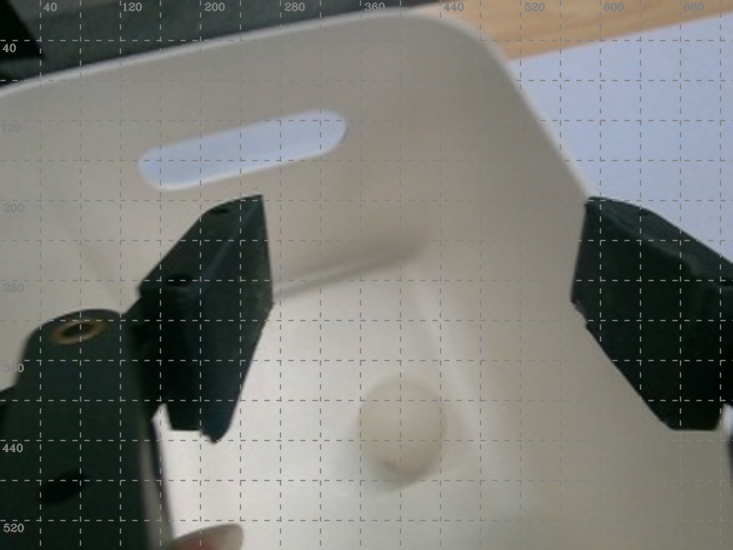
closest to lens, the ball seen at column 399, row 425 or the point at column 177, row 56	The point at column 177, row 56
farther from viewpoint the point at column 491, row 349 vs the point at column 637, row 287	The point at column 491, row 349
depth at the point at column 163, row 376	3.2 in
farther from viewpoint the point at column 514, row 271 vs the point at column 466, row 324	The point at column 466, row 324
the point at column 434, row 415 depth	9.8 in
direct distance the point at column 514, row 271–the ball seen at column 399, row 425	4.0 in
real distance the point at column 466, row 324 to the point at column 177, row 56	7.0 in
